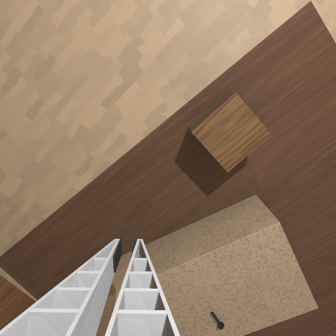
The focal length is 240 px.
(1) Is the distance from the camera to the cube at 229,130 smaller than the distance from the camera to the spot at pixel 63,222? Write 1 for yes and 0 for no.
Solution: 1
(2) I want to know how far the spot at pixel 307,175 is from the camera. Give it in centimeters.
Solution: The depth is 30.2 centimeters.
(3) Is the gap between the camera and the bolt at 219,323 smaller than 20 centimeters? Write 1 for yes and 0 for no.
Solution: 0
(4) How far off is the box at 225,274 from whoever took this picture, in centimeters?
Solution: It's 25.6 centimeters away.
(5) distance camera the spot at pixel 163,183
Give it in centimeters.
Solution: Maybe 31.0 centimeters.
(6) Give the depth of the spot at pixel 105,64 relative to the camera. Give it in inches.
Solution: The depth is 10.8 inches.
